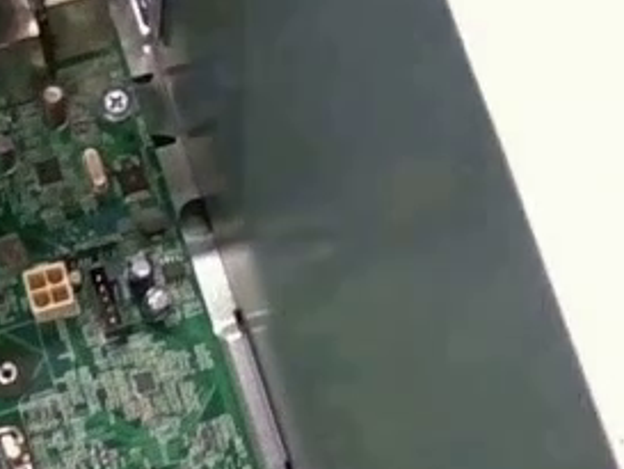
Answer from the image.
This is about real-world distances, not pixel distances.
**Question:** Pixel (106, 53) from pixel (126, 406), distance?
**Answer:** 8.8 cm

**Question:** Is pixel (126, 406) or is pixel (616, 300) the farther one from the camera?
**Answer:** pixel (126, 406)

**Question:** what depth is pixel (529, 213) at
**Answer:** 8.2 cm

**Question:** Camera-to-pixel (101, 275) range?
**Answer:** 20.4 cm

